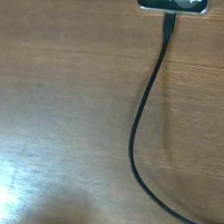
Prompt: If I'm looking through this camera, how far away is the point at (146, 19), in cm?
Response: 36.0

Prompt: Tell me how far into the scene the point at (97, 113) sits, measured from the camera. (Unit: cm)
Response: 38.8

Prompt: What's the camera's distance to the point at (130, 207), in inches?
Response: 14.7

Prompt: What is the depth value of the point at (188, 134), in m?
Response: 0.342

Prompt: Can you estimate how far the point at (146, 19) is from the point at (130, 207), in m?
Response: 0.192

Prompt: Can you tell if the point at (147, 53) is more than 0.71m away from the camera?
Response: no

